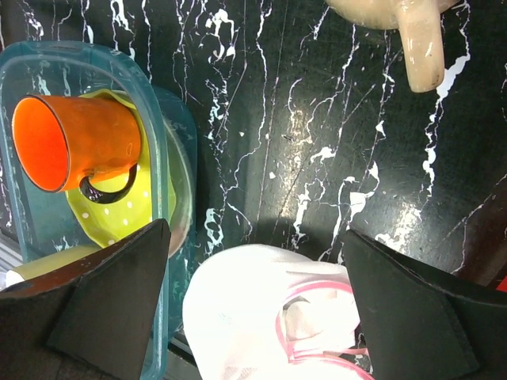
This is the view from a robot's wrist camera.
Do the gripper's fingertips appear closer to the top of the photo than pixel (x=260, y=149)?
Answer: No.
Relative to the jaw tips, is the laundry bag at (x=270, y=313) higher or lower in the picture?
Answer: Lower.
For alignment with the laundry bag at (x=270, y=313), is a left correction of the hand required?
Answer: No.
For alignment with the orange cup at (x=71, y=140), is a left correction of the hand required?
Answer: Yes.
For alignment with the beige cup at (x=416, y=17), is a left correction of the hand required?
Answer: No.
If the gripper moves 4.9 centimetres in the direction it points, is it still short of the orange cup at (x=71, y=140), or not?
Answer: Yes.
